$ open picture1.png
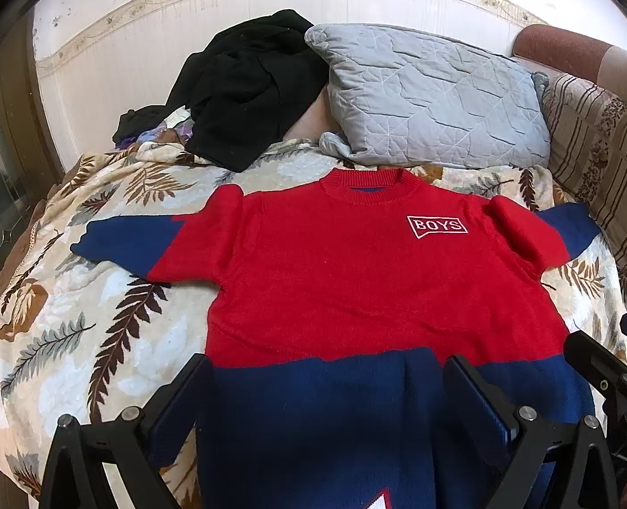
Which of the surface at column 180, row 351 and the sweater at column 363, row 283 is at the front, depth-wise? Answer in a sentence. The surface at column 180, row 351 sits closer.
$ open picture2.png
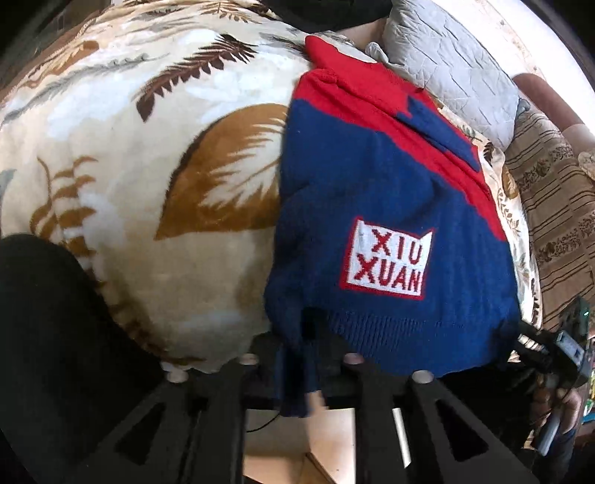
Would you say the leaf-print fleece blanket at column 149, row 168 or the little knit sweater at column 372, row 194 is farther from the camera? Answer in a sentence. It's the little knit sweater.
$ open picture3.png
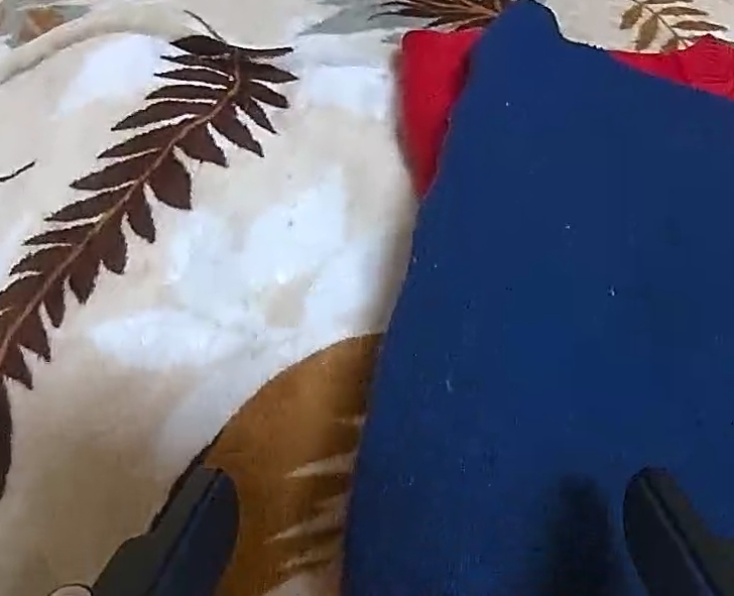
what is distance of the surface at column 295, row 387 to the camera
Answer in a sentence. It's roughly 0.164 m from the lens.
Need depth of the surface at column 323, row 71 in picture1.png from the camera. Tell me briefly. Roughly 0.501 m from the viewpoint.
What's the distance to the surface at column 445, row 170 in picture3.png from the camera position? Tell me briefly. Approximately 0.179 m.
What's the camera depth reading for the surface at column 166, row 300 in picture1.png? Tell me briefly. 0.261 m, roughly.
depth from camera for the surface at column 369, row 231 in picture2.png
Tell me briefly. About 0.138 m from the camera.
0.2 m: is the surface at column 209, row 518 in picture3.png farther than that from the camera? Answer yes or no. no
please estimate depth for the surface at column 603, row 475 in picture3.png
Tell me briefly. 0.131 m or so.
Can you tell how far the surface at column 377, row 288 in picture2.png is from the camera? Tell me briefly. Somewhere near 0.133 m.
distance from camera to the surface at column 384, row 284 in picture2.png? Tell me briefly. 0.135 m.
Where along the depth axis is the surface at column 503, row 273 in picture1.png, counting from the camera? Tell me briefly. Approximately 0.281 m.
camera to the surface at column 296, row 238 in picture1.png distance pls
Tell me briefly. Somewhere near 0.321 m.
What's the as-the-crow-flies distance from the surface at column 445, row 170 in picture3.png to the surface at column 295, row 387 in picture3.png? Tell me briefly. roughly 0.076 m
